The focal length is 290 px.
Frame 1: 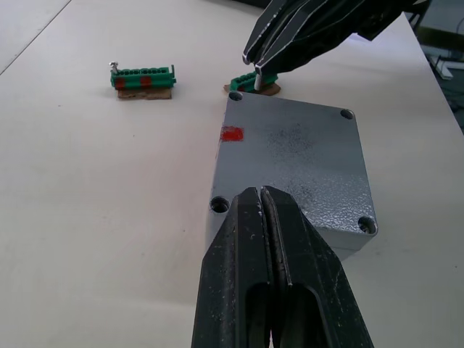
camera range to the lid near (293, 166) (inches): 5
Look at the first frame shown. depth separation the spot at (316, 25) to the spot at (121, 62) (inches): 5
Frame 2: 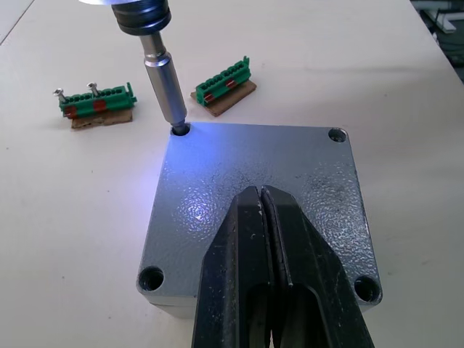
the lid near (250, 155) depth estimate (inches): 5
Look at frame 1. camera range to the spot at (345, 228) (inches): 5
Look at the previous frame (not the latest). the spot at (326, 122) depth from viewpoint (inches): 6
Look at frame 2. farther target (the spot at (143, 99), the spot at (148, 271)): spot at (143, 99)
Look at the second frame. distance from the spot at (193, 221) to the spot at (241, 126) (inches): 2
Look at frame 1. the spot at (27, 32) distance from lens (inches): 10
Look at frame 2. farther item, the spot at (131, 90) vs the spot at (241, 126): spot at (131, 90)
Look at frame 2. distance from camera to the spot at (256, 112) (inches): 8
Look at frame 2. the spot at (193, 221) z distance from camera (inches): 4
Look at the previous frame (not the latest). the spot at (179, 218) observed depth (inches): 6
